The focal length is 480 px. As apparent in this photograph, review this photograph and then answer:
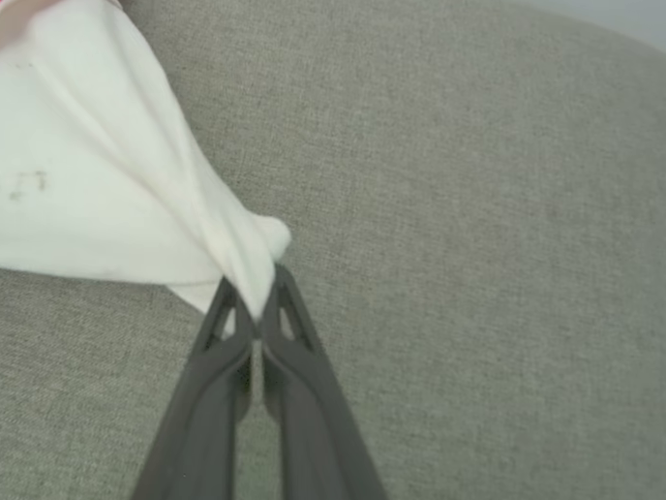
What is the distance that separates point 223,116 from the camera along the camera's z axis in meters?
0.20

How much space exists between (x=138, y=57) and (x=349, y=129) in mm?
107

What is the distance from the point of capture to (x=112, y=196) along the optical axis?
10.5 cm

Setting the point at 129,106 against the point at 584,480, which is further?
the point at 584,480

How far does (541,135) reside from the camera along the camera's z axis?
0.25 m

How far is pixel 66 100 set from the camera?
0.11 meters

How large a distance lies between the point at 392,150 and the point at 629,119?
0.490 ft

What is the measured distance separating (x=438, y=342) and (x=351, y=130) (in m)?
0.10

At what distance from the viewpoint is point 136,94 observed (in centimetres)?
11.4

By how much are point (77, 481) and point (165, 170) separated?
0.334 ft

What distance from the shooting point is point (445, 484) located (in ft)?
0.56

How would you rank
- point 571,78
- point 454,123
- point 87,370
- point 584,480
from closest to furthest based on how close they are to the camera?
point 87,370 → point 584,480 → point 454,123 → point 571,78

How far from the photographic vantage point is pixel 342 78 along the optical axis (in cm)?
22.5

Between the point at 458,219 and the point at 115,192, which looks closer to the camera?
the point at 115,192

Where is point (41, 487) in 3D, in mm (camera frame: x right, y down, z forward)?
(-88, 73, 129)

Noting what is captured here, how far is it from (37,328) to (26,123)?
0.07m

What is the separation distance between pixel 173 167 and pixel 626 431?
0.654 ft

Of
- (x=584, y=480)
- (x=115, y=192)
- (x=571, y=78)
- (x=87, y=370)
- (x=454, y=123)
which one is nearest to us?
(x=115, y=192)

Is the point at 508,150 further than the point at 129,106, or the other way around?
the point at 508,150

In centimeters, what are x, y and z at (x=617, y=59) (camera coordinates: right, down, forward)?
(16.6, -11.2, 30.5)

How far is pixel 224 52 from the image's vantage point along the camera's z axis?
0.21 meters

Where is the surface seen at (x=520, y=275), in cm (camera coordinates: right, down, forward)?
(7.6, 1.1, 21.2)

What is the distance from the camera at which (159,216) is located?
0.346 feet
